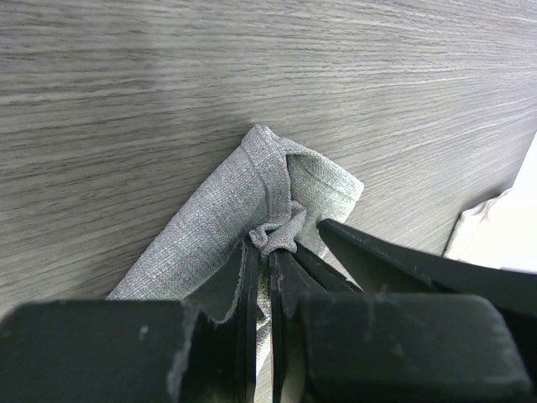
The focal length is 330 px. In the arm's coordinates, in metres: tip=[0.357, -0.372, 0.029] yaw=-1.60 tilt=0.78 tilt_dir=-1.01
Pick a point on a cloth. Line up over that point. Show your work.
Cloth: pixel (274, 188)
Going straight down, the gripper lands at: (243, 230)
Gap right in the picture ≈ 0.001 m
Gap up in the picture ≈ 0.030 m
Picture right, in the arm's axes = (cos(yaw), sin(yaw)) = (cos(-1.60), sin(-1.60)) = (-0.029, -1.000)
Picture up, in the arm's axes = (-sin(yaw), cos(yaw)) = (1.000, -0.029)
Move = gap right × picture right + gap up × picture up = 0.001 × (-0.029, -1.000) + 0.030 × (1.000, -0.029) = (0.030, -0.002) m
Goal = tip + move = (0.357, -0.372) + (0.030, -0.002) = (0.387, -0.374) m
Distance to move = √(0.030² + (-0.002)²) = 0.030 m
Lined up before the move (within 0.02 m)? 0.030 ≥ 0.02, so no
